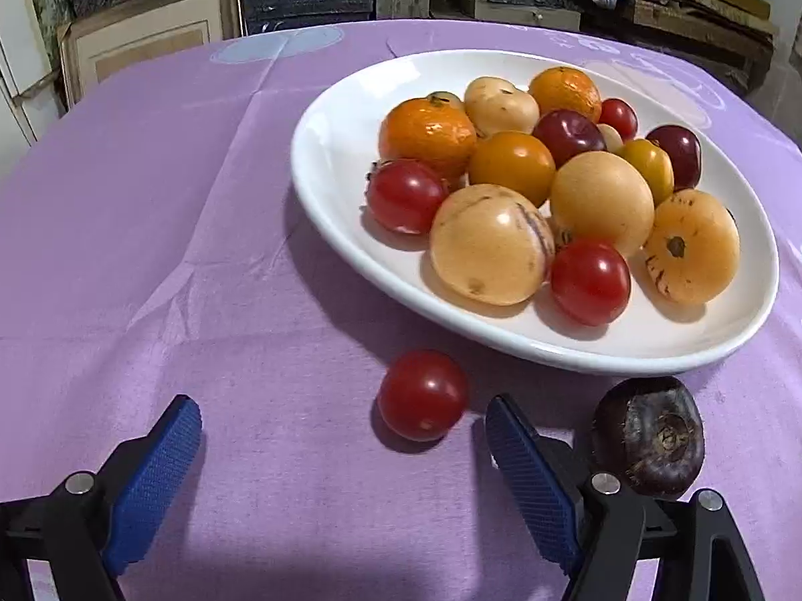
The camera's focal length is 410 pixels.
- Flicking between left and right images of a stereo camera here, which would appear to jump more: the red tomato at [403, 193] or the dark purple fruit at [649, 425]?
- The dark purple fruit
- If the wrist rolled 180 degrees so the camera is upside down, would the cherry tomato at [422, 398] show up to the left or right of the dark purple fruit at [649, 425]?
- Right
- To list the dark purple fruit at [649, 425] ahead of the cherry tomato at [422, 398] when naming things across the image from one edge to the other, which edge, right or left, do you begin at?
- Right
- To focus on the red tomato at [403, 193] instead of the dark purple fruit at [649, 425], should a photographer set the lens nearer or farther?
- Farther
